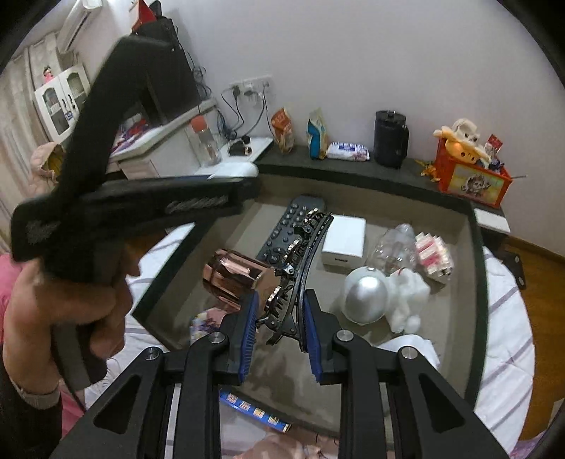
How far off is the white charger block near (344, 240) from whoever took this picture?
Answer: Approx. 203 millimetres.
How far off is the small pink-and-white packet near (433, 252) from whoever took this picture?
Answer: Approx. 153 millimetres.
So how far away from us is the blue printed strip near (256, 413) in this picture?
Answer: Approx. 128 millimetres.
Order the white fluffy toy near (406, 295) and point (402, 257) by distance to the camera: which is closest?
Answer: The white fluffy toy near (406, 295).
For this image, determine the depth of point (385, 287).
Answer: Approx. 146 millimetres.
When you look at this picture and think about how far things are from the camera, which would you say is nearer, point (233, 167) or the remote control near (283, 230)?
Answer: Point (233, 167).
